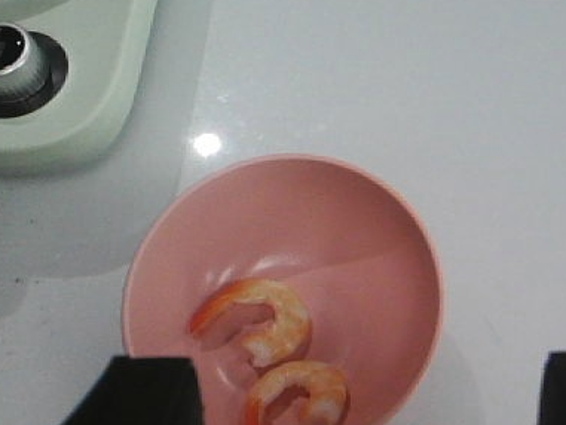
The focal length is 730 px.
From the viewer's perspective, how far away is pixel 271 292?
14.11 inches

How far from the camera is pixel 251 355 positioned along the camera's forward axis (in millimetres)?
346

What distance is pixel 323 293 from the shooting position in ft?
1.18

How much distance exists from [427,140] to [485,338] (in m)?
0.12

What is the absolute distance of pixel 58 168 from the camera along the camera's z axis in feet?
1.24

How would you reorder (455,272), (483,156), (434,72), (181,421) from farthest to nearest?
(434,72) → (483,156) → (455,272) → (181,421)

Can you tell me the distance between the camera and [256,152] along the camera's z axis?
1.340ft

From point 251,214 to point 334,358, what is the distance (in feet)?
0.26

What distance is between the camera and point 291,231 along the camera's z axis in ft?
1.18

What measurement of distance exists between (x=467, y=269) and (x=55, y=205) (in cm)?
22.1

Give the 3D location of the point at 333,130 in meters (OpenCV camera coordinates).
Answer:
(0.028, -0.046, 0.409)

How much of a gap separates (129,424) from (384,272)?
10.26 inches

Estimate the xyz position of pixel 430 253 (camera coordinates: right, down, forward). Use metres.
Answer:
(0.064, 0.018, 0.315)

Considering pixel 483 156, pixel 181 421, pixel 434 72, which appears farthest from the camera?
pixel 434 72

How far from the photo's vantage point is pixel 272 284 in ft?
1.18

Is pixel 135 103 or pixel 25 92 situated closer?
pixel 25 92

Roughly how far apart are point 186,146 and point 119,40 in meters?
0.07

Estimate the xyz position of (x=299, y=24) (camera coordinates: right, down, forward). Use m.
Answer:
(0.010, -0.113, 0.443)

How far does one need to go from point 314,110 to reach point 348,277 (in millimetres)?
108

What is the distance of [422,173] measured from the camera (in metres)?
0.39

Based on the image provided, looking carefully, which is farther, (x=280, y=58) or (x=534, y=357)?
(x=280, y=58)

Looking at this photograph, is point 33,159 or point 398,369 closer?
point 398,369

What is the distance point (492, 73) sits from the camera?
41.3 centimetres
